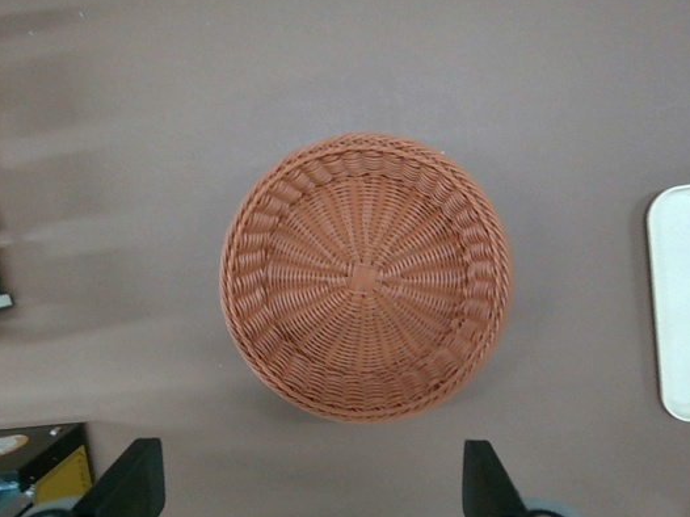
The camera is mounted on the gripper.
**Determine the axial distance between the fingertips and the empty basket at (365, 278). I need it in inches. Round it. Write numbers in words.**
fifteen inches

**The empty basket at (365, 278) sits on which side of the fingers, left or right?**
right

